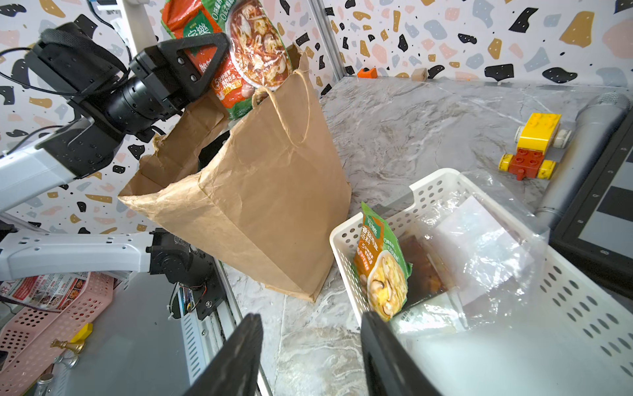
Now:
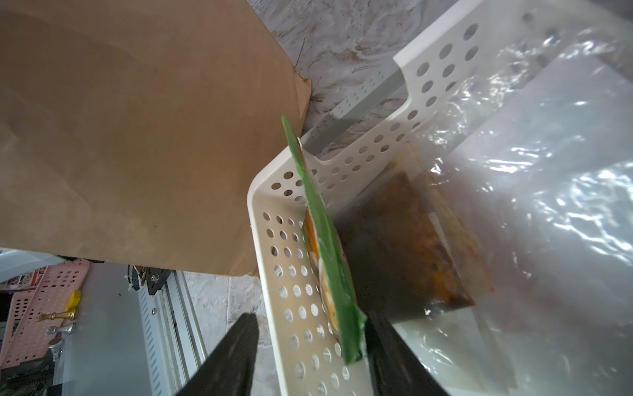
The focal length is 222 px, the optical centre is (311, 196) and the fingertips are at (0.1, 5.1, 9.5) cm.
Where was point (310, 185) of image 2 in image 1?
[384, 228]
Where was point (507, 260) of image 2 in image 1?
[460, 272]
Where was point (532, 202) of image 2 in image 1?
[465, 247]
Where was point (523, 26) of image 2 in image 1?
[457, 185]
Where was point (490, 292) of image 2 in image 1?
[454, 286]
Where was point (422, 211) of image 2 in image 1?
[423, 252]
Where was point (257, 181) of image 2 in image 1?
[337, 230]
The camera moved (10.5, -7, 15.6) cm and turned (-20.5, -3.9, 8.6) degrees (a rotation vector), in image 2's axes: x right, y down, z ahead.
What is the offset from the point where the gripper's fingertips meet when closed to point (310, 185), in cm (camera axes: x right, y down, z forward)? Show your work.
In image 1: (384, 228)
Lens distortion: small
Corrected for the turn = (384, 228) rotated by (20.5, 3.9, -8.6) degrees = (401, 134)
Shift in x = 401 − 310 = 91 px
Pixels from centre = 401 − 311 = 90 px
Depth = (focal length × move right − pixels from centre × move ahead) / shift = (222 × 10.5 − 90 × 15.6) / 91 = (2331 − 1404) / 91 = 927 / 91 = 10.2 cm
Right of the camera = (x − centre x) × depth / focal length = (310 − 311) × 10.2 / 222 = 0.0 cm
Down from the camera = (y − centre y) × depth / focal length = (185 − 196) × 10.2 / 222 = -0.5 cm
From the fingertips = (right, down, depth) − fingertips = (0.0, -0.5, 10.2) − (0.1, 5.1, 9.5) = (-0.1, -5.6, 0.7) cm
Is that point where the fingertips would close? no
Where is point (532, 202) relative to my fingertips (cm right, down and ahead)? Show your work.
In image 1: (465, 247)
Lens distortion: small, but non-square pixels can throw off triangulation
Depth ≈ 10.1 cm
Right of the camera = (x − centre x) × depth / focal length = (532 − 311) × 10.1 / 222 = 10.1 cm
Down from the camera = (y − centre y) × depth / focal length = (202 − 196) × 10.1 / 222 = 0.3 cm
From the fingertips = (right, down, depth) − fingertips = (10.1, 0.3, 10.1) − (0.1, 5.1, 9.5) = (10.0, -4.8, 0.6) cm
Is that point where the fingertips would close? no
